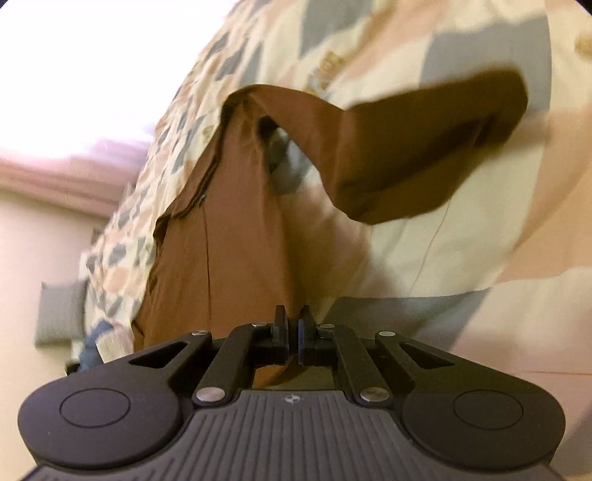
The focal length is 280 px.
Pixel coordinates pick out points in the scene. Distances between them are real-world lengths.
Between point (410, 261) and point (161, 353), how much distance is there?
0.178 meters

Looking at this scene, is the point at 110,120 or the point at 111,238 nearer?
the point at 111,238

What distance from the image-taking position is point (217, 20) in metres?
1.138

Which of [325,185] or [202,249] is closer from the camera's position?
[325,185]

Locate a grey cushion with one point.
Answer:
(59, 314)

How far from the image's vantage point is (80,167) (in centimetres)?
149.0

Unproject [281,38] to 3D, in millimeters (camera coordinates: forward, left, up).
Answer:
(349, 20, 347)

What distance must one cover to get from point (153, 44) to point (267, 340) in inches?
70.71

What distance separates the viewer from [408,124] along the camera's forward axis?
0.146 m

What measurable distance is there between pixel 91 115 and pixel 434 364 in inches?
80.09

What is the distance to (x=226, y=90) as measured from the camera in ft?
1.874

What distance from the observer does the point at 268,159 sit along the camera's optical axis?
0.352m

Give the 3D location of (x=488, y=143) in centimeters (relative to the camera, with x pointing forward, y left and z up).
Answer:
(15.1, -14.0, 7.8)

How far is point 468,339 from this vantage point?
0.501 feet

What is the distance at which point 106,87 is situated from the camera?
1.182m

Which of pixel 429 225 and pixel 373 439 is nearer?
pixel 373 439

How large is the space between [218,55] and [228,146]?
534mm

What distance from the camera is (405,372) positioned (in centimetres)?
6.4
